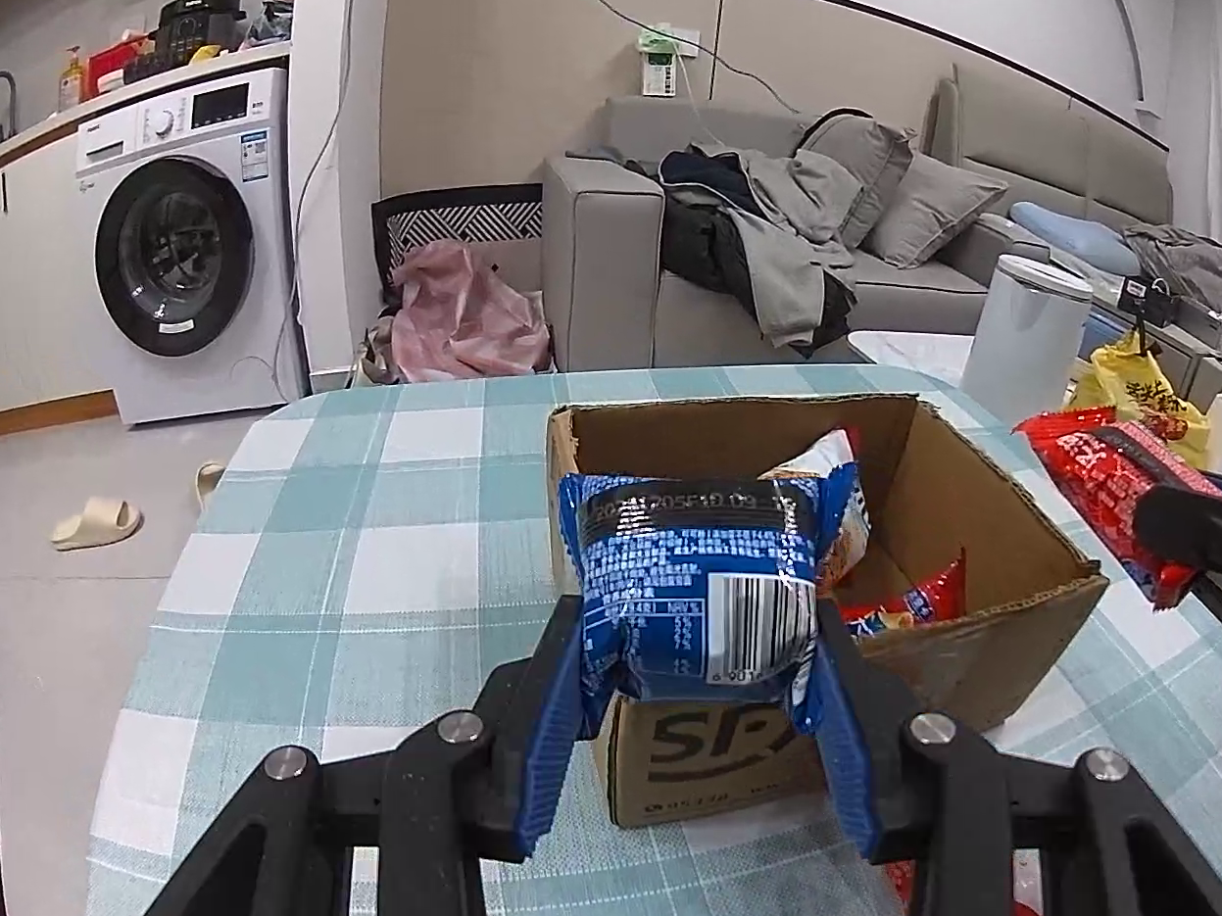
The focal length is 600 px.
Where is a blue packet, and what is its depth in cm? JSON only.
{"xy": [700, 574], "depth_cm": 11.4}
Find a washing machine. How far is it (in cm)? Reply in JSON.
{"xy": [231, 300], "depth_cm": 129.0}
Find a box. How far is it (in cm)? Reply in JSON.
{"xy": [939, 499], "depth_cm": 37.7}
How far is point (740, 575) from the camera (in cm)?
11.4
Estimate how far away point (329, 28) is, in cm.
106.3
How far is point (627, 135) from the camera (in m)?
1.847
